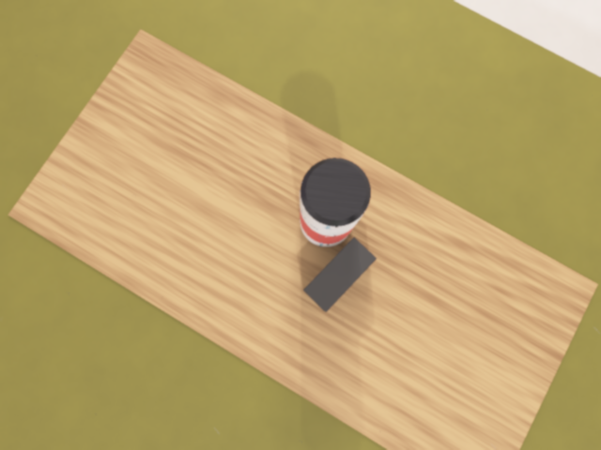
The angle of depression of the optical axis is 80 deg.
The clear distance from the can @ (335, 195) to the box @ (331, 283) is 6 mm.
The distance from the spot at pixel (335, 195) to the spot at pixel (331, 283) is 110 mm.
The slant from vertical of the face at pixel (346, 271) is 90 deg.
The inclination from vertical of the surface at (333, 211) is 90 deg.
